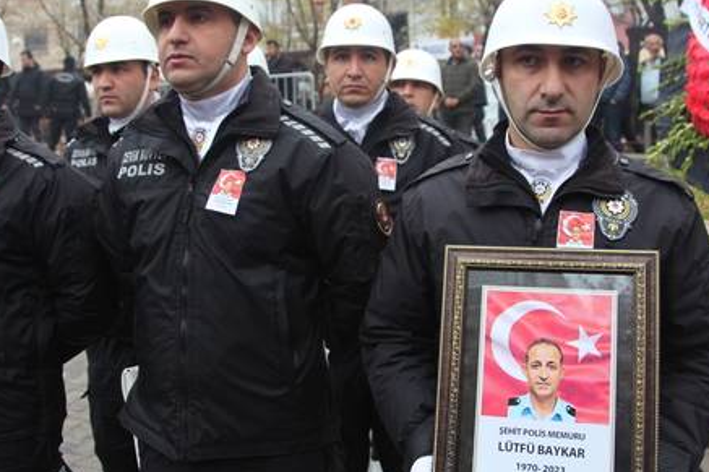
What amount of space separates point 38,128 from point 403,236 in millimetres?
15490

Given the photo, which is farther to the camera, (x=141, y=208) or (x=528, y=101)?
(x=141, y=208)

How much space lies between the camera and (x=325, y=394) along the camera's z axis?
3.24m

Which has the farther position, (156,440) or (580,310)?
(156,440)

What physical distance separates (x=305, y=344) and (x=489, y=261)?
94 centimetres

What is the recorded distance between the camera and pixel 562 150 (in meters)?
2.67

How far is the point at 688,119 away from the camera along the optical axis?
504 centimetres

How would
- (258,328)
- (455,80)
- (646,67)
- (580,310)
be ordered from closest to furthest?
(580,310) → (258,328) → (646,67) → (455,80)

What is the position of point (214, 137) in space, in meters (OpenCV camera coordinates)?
(-0.49, -0.35, 3.20)

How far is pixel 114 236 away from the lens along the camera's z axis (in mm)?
3369

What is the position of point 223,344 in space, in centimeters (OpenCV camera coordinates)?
(-43, 36, 305)

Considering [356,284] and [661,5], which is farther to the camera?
[661,5]

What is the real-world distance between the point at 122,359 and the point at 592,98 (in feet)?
7.61

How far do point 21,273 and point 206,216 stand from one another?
0.82m

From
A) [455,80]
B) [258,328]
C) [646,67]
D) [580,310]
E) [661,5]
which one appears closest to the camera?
[580,310]

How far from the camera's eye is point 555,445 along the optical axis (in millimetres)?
2343

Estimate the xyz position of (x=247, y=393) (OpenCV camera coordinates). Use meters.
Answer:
(-0.35, 0.52, 3.06)

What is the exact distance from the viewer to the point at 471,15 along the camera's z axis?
20.6 meters

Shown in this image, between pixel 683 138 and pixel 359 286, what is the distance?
2640 millimetres

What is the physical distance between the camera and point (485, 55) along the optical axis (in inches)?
110

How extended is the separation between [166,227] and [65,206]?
519 mm

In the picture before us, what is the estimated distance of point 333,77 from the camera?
5498 mm

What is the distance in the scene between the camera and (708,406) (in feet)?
8.13
